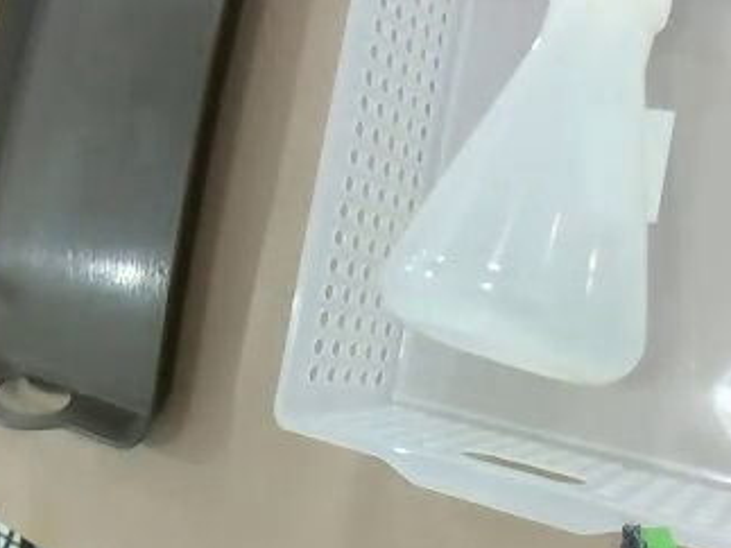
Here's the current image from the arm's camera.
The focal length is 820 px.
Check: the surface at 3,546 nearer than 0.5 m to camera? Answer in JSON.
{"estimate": false}
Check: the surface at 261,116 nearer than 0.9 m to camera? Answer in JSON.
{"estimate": true}
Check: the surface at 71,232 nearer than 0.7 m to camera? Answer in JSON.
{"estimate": true}
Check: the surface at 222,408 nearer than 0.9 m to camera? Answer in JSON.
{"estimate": true}
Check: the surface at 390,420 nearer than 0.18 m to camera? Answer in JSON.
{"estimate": false}
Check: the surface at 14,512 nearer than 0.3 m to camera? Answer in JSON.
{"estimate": false}
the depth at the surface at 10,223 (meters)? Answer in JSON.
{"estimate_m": 0.604}
